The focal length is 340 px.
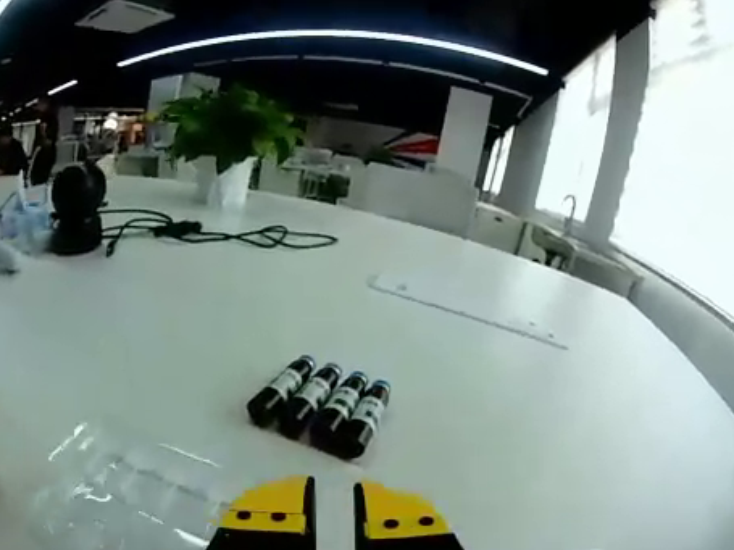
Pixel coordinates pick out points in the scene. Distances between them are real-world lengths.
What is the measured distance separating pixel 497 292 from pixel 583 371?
0.24 m

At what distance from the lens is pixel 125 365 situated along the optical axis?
0.679 feet

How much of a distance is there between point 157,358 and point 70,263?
28.8 cm

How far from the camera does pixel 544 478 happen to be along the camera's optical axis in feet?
0.62

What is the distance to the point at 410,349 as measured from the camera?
0.33 m

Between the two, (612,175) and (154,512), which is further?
(612,175)

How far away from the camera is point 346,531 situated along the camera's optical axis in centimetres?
13.5

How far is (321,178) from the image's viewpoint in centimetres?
426.1

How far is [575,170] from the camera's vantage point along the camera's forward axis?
3042 mm

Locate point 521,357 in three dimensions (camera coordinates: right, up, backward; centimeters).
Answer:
(18.1, -9.1, -36.0)

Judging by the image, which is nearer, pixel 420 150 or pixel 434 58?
pixel 434 58

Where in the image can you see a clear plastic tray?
(123, 484)

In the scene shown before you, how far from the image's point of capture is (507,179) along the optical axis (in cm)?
545.5

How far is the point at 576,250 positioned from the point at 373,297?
4.792 ft

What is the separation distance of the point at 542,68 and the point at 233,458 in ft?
16.29

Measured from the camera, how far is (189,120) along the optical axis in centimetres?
63.5

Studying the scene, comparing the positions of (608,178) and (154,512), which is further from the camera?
(608,178)

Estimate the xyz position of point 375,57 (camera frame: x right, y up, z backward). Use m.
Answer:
(0.176, 3.456, -4.600)
